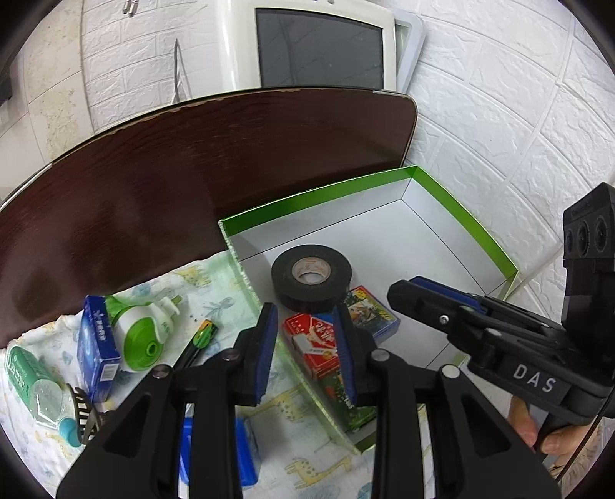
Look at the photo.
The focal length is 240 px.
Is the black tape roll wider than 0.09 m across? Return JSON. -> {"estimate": false}
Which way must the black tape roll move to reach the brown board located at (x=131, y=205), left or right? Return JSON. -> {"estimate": "left"}
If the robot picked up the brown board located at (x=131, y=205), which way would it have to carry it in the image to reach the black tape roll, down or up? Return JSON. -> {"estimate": "down"}
